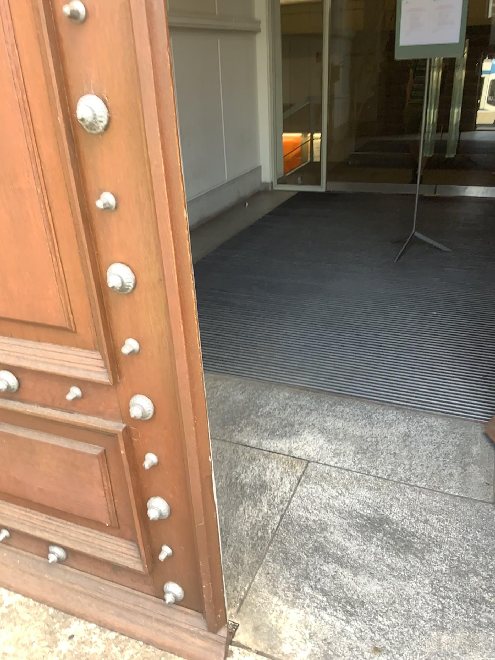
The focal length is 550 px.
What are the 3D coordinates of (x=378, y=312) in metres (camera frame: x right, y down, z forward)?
(0.84, -0.07, 3.48)

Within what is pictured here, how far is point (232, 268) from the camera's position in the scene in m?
4.31

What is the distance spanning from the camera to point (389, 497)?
1.98 m

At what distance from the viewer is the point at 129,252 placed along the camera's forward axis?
1.07 m

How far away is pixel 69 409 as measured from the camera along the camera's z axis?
1347 millimetres

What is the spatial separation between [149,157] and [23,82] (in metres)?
0.30

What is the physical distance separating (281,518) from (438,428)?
0.86 meters

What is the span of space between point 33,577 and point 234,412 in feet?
3.60

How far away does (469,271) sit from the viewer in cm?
405

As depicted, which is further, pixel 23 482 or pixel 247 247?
pixel 247 247

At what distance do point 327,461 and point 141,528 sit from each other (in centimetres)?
95

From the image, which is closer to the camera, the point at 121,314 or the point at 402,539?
the point at 121,314

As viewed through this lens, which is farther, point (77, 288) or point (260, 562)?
point (260, 562)

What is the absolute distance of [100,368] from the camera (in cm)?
124

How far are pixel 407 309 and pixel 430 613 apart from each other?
219 cm

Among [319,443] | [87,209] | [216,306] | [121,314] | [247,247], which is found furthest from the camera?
[247,247]

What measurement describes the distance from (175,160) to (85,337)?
1.64ft

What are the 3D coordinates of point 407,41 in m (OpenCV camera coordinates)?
(1.11, -1.95, 3.79)

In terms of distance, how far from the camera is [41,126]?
1032 mm

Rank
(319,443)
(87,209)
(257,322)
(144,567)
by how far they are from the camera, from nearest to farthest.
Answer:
1. (87,209)
2. (144,567)
3. (319,443)
4. (257,322)

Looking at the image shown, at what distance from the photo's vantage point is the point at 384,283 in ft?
12.8

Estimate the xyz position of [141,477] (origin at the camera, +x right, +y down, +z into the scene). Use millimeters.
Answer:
(-258, 380, 1351)

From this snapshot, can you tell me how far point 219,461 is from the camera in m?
2.20
